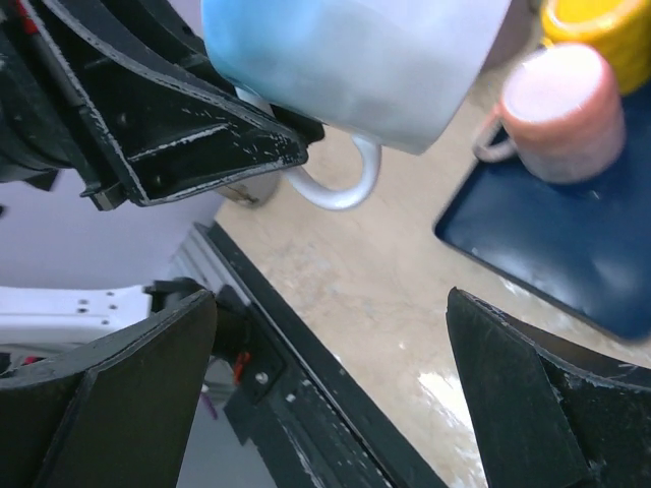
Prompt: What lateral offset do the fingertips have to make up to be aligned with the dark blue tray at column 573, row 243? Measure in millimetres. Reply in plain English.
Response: The left-right offset of the dark blue tray at column 573, row 243 with respect to the end effector is 211 mm to the right.

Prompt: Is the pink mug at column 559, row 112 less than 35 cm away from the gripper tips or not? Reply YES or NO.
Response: YES

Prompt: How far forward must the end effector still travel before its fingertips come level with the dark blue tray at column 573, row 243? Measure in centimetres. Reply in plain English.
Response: The fingertips would come level with the dark blue tray at column 573, row 243 after a forward move of 14.5 cm.

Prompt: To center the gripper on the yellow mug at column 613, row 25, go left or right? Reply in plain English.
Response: Measured against the claw, the yellow mug at column 613, row 25 lies right.

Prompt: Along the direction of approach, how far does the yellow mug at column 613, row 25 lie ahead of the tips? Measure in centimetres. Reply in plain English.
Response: Measured along the approach axis, the fingertips are short of the yellow mug at column 613, row 25 by 24.9 cm.

